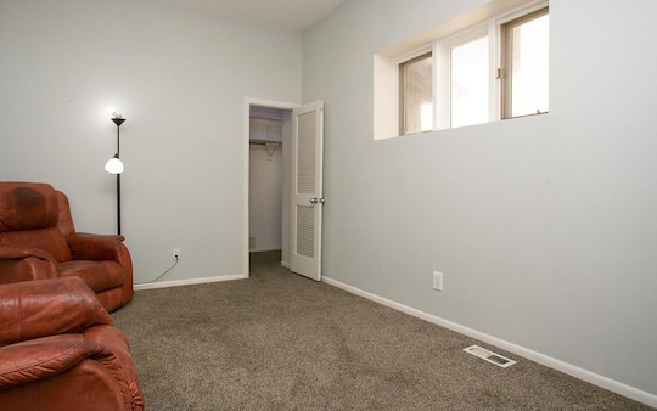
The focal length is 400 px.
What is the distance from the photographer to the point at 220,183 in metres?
4.32

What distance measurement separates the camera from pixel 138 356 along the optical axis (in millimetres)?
2243

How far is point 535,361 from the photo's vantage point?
7.62 ft

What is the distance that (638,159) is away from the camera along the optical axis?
1937 millimetres

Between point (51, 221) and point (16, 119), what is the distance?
0.96 meters

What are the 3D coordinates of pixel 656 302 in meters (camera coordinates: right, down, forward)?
(1.50, 0.44, 1.87)

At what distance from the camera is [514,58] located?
2761 millimetres

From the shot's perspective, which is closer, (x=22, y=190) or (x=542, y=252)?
(x=542, y=252)

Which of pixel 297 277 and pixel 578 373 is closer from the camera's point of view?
pixel 578 373

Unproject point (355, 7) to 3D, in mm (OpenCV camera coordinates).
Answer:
(254, -1882, 3841)

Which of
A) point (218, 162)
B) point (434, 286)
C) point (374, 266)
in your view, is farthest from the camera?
point (218, 162)

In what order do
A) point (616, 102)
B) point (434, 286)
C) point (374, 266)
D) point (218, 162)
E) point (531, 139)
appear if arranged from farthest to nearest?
point (218, 162) → point (374, 266) → point (434, 286) → point (531, 139) → point (616, 102)

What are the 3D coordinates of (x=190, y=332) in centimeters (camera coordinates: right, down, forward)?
(-96, 88, 268)

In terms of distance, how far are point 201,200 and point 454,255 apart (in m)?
2.67

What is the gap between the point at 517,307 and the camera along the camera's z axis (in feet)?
8.02

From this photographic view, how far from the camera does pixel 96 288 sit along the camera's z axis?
288cm

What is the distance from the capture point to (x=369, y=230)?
3.67 meters

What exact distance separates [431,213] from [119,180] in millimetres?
2875

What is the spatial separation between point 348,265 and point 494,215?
1693 millimetres

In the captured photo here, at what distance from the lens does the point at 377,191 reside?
3.57m

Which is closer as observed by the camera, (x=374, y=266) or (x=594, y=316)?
(x=594, y=316)

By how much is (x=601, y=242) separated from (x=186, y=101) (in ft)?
12.3

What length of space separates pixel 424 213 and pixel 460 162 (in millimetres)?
497
